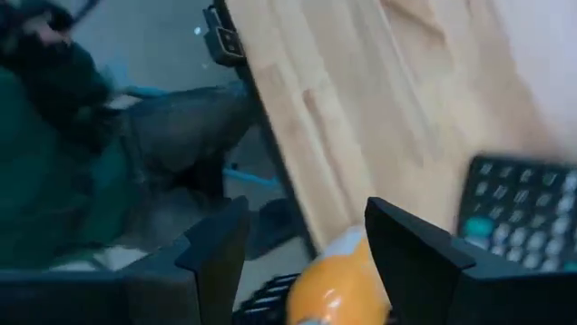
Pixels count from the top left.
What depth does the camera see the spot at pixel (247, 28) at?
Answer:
about 46.2 centimeters
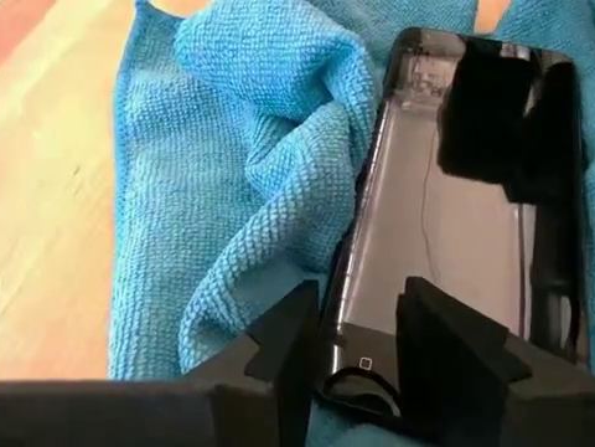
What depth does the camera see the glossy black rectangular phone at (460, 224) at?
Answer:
about 12.6 centimeters
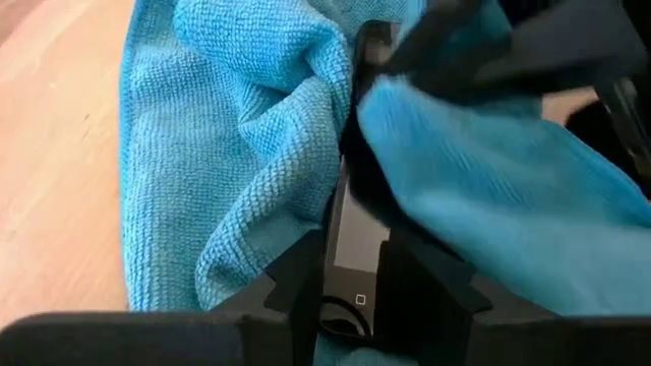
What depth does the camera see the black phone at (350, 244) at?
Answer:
about 11.5 centimeters
